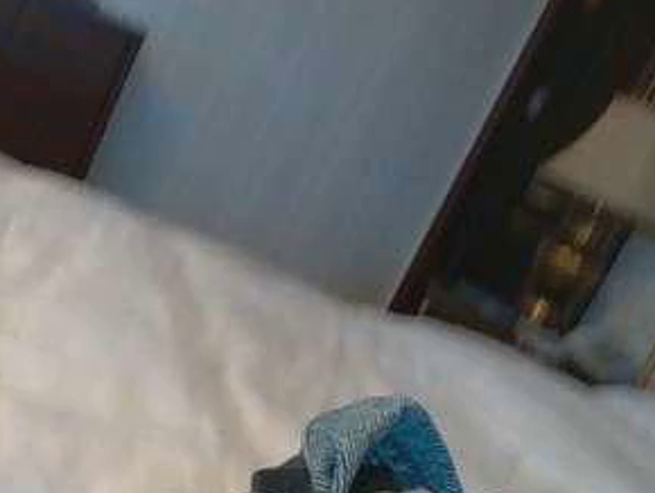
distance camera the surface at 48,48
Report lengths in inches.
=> 112.6 in from the camera.
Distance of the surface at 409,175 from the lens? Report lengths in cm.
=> Roughly 391.9 cm.
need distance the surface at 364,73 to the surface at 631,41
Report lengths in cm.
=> It's about 102.9 cm.
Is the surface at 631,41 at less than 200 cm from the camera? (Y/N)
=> N
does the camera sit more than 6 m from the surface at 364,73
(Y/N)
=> N
